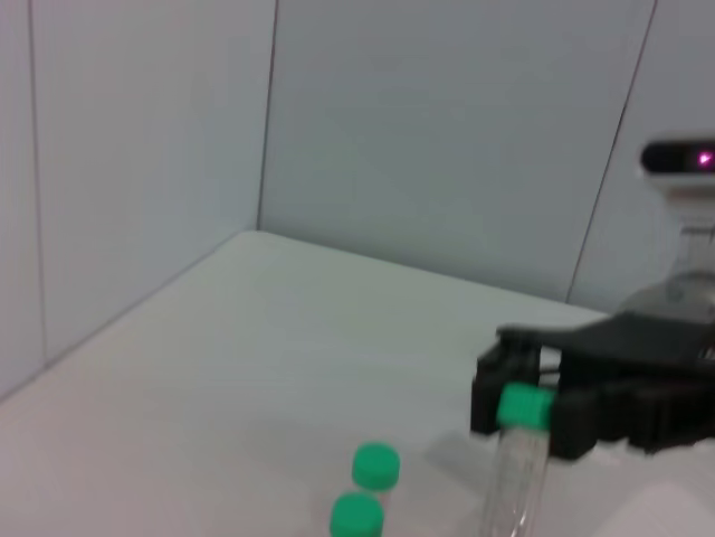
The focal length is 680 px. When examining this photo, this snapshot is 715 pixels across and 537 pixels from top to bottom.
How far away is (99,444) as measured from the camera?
460 mm

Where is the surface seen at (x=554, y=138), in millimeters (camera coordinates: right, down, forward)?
(225, -147, 754)

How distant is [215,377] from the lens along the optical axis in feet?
1.807

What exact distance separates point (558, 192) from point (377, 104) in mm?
229

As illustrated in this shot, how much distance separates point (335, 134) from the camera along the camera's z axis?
0.812m

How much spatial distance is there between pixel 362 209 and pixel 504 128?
193mm

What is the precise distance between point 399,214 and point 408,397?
1.032ft

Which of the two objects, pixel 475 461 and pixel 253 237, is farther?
pixel 253 237

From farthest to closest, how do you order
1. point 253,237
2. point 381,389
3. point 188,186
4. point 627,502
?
point 253,237 → point 188,186 → point 381,389 → point 627,502

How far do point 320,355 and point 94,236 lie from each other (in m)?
0.213

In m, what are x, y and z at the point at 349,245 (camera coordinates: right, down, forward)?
(-0.001, -0.033, 0.860)

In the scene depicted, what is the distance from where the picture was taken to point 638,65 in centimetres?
70.9

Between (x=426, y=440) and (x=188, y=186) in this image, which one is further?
(x=188, y=186)

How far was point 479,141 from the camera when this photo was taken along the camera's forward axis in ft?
2.540

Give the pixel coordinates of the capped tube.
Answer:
(516, 476)

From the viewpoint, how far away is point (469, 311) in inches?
29.08

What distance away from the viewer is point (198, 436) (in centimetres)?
48.3

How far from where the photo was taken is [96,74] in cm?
49.5
